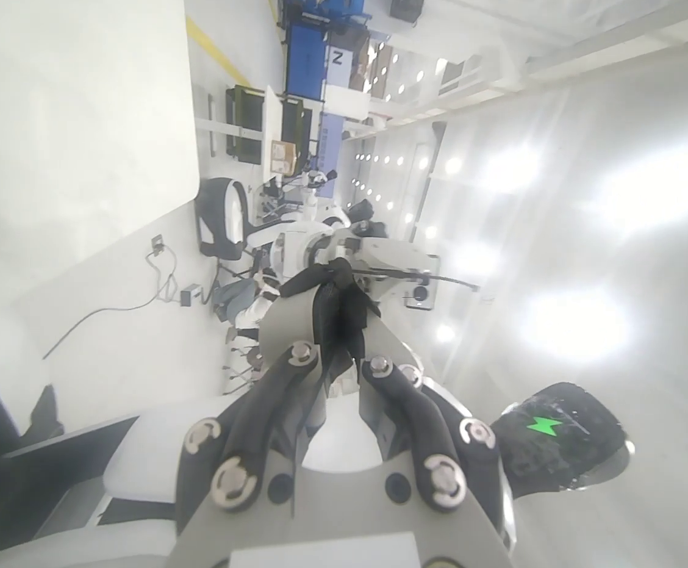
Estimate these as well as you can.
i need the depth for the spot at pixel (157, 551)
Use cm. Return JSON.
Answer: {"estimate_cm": 34.6}
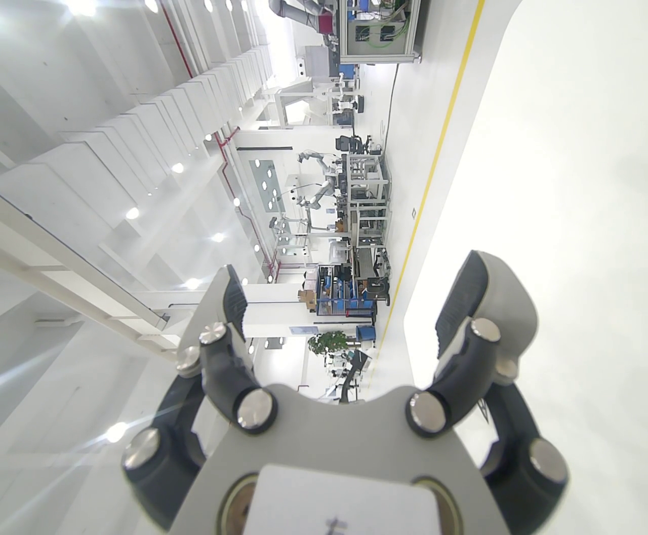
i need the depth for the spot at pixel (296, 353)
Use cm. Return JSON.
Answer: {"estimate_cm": 731.4}
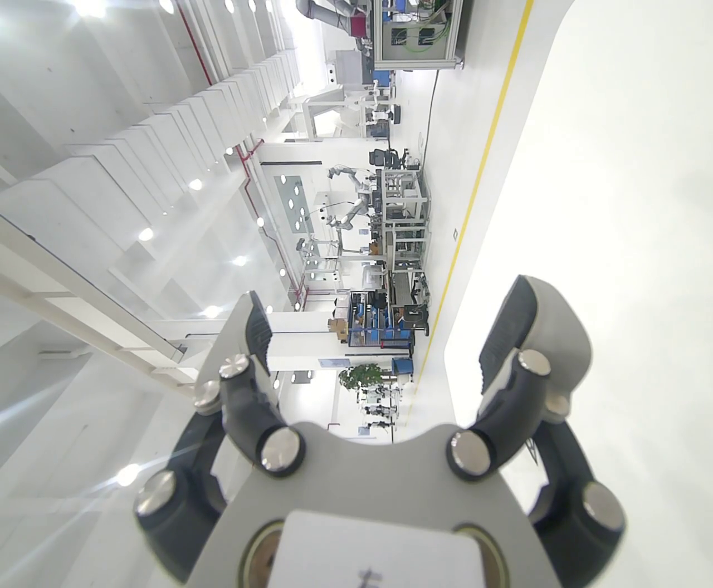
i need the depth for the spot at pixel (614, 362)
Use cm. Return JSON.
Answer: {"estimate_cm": 27.1}
